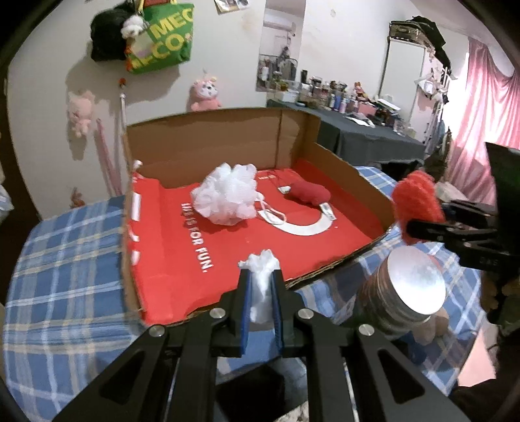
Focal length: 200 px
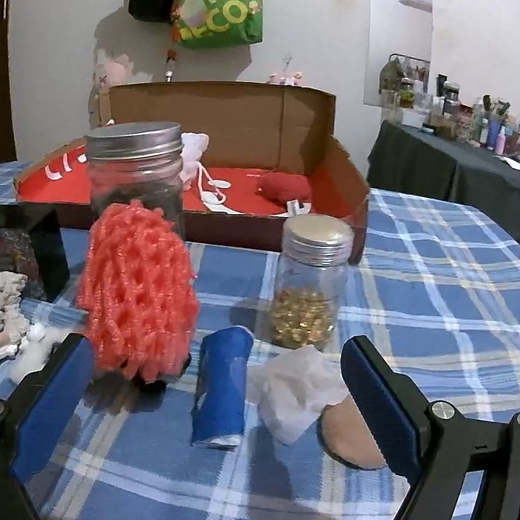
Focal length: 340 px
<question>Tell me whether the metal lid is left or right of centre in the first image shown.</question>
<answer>Right</answer>
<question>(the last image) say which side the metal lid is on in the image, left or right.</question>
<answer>Left</answer>
